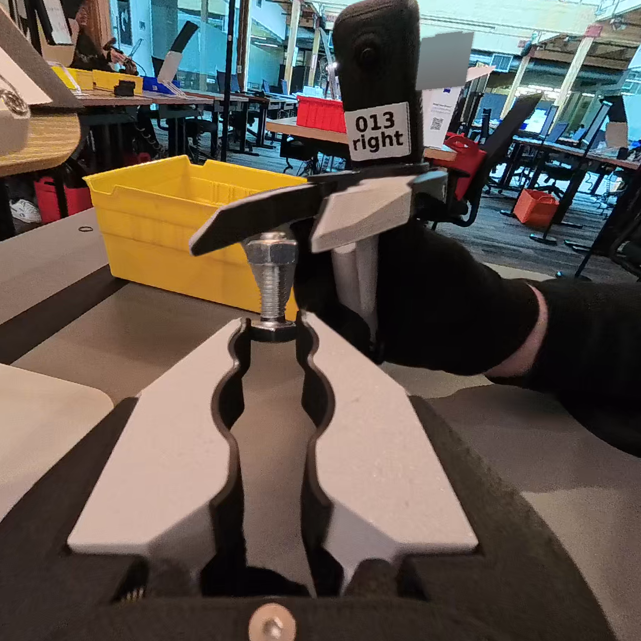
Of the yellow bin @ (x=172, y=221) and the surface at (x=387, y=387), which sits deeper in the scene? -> Farther: the yellow bin @ (x=172, y=221)
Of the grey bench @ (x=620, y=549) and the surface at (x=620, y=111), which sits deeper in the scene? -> Farther: the surface at (x=620, y=111)
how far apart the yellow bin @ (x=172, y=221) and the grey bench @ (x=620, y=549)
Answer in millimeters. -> About 412 mm.
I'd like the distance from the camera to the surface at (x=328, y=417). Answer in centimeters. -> 8.8 cm, roughly.
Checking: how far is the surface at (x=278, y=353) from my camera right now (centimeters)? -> It's about 35.0 cm away.
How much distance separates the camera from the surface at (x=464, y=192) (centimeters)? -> Estimated at 238.0 cm.
